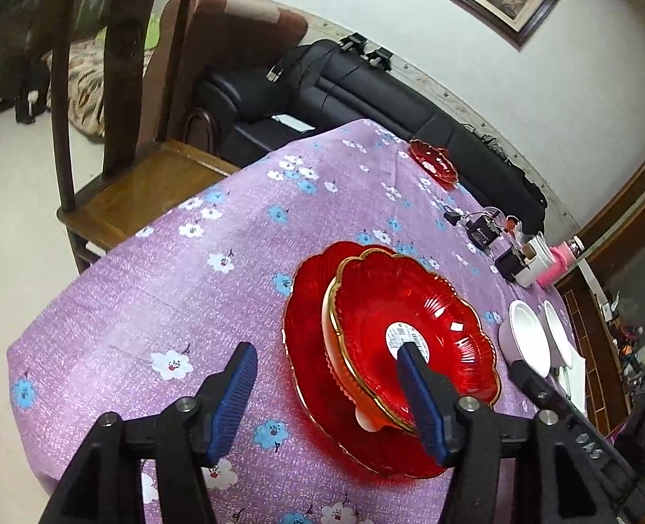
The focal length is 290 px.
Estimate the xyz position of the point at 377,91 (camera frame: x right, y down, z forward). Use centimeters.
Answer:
(29.3, -92.5, 132.5)

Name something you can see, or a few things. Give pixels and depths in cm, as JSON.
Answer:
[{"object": "black sofa", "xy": [328, 94], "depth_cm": 137.6}, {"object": "wooden chair", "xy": [134, 178], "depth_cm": 56.3}]

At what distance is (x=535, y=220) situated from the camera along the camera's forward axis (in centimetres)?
139.6

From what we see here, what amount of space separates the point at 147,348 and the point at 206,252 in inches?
3.63

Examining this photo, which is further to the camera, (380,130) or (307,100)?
(307,100)

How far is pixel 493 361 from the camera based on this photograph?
7.82 inches

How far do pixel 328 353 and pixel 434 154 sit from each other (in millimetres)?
737

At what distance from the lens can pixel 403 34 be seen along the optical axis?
126.3 cm

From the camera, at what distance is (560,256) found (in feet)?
1.913

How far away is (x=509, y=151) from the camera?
143.5 cm

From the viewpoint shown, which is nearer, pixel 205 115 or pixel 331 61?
pixel 205 115

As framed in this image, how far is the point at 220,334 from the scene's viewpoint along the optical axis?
184 mm

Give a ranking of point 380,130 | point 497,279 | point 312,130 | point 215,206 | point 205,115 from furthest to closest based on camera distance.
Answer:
point 312,130 → point 205,115 → point 380,130 → point 497,279 → point 215,206

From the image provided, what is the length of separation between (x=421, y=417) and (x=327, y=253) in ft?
0.518

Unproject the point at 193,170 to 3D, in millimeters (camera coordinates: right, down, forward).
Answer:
(-342, -244, 676)

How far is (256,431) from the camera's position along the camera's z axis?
15.2 centimetres

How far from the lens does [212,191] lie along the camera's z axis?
269mm

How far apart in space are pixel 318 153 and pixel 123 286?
337mm
